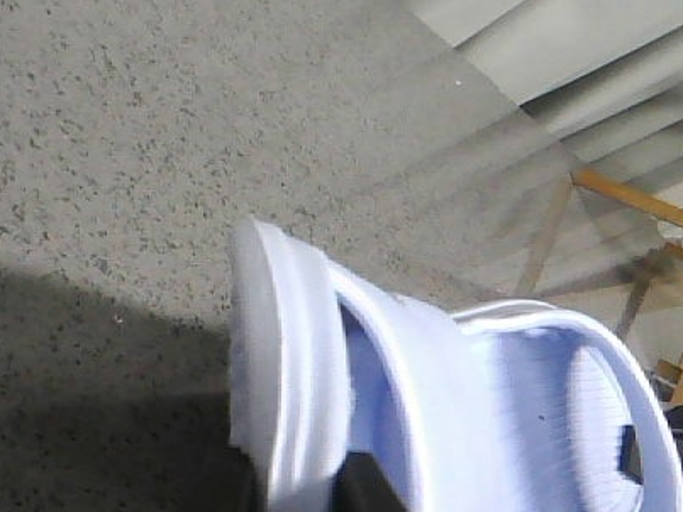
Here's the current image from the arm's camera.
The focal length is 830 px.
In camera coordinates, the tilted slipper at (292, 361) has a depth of 10.8 centimetres.
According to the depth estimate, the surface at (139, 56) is 33.6 centimetres from the camera.
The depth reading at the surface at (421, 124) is 60.7 centimetres.
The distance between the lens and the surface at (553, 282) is 74.5 centimetres.
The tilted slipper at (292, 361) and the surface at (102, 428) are 15.4 centimetres apart.
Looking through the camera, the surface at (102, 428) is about 24.3 centimetres away.
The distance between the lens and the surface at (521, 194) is 76.8 centimetres.
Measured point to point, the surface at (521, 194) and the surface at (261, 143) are 42.4 centimetres apart.
